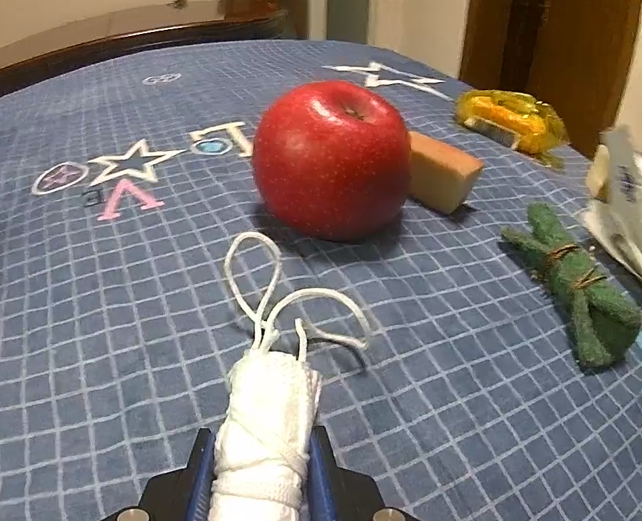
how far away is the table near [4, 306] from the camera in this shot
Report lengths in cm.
15.3 centimetres.
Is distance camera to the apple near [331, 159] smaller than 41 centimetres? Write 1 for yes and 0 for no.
1
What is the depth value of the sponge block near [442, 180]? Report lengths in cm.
22.8 centimetres.
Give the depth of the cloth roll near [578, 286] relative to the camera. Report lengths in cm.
17.2 centimetres.
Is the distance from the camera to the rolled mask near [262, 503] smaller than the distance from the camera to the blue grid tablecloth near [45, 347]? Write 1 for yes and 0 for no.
1
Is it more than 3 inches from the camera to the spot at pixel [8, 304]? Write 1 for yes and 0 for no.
1
